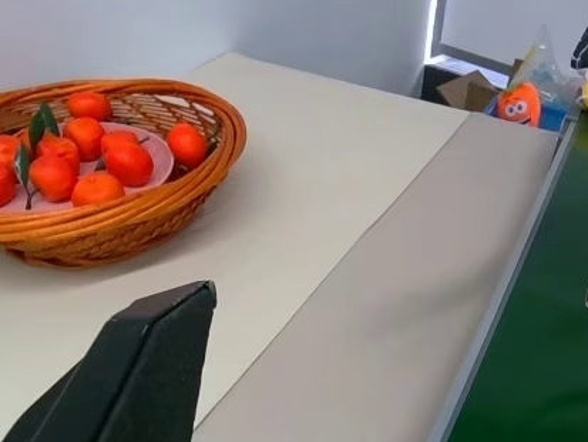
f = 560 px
**Is the surface at x=205, y=147 nearer the camera than the surface at x=399, y=361, or is it the reverse?**
surface at x=399, y=361

**Can you tell me which is farther away, the surface at x=533, y=293 or the surface at x=452, y=203?**
surface at x=452, y=203

**From where this photo was taken, how far away is the surface at x=405, y=352 in millimeters? A rough figure will do.**
373

**Is it more than 400 millimeters from the camera to the surface at x=311, y=87? Write 1 for yes and 0 for no.**
1

**Find the depth of the surface at x=511, y=315. (Unit: millimeters) A rough figure will do.**
303

**What's the as-the-crow-flies distance from the surface at x=399, y=361 to the surface at x=205, y=147 in millimeters? A rough figure will do.**
264

**If you measured straight from the surface at x=511, y=315 to the surface at x=311, y=87 with a ruler, what would you get in millimeters? A rough figure will do.**
530

